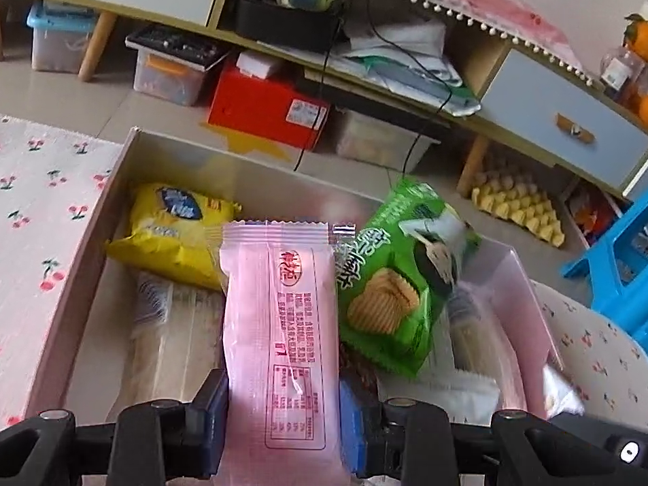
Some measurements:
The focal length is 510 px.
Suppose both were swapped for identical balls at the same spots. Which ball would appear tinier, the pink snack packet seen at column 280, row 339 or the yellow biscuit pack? the yellow biscuit pack
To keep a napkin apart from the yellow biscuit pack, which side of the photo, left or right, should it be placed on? right
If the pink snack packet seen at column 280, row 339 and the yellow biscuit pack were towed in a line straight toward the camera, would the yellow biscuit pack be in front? no
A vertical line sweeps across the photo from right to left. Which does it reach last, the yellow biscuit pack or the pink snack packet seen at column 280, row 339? the yellow biscuit pack
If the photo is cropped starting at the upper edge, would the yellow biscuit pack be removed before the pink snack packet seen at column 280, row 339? yes
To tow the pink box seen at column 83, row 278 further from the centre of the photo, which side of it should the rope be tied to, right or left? left
